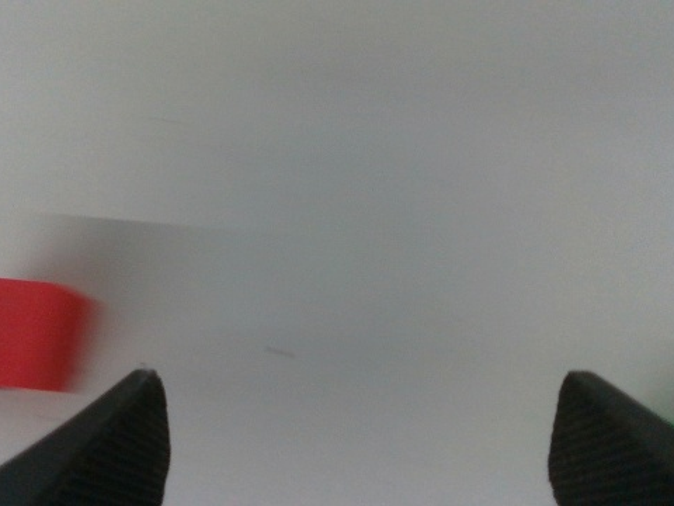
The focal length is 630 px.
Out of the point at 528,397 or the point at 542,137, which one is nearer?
the point at 528,397

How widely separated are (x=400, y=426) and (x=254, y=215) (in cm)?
14.1

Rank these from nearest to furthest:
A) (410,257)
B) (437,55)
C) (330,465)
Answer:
(330,465) < (410,257) < (437,55)

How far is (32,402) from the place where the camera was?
1.104ft

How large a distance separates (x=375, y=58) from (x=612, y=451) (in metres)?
0.328

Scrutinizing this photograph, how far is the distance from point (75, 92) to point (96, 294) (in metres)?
0.123

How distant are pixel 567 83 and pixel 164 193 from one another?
250 millimetres

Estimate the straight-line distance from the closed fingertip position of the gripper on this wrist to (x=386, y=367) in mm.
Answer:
231

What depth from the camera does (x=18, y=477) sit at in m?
0.078

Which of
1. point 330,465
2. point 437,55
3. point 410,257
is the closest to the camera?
point 330,465

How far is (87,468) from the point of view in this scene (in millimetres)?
84

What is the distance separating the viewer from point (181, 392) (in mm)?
340

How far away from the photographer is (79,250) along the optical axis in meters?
0.354

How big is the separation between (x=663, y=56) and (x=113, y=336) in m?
0.368

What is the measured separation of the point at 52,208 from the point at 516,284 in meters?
0.265

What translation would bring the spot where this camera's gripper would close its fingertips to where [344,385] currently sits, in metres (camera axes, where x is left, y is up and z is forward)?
(0.000, -0.040, 0.225)

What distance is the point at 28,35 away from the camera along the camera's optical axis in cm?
38.0

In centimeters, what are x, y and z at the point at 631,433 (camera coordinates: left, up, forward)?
(-4.2, -2.6, 9.3)

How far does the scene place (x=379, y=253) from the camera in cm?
36.1

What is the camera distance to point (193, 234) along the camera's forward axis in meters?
0.359

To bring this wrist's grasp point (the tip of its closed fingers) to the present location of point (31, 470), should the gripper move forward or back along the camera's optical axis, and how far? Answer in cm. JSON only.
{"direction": "back", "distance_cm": 3.9}

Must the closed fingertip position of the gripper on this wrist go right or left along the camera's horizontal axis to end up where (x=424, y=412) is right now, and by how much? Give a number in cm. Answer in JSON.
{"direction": "right", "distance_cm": 4.3}

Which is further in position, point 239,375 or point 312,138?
point 312,138

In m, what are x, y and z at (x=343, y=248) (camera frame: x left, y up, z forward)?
(-0.004, 0.003, 0.361)

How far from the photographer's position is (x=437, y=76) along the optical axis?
388mm

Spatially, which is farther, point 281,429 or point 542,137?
point 542,137

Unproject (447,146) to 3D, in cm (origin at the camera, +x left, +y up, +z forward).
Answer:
(-6.5, 6.3, 37.8)
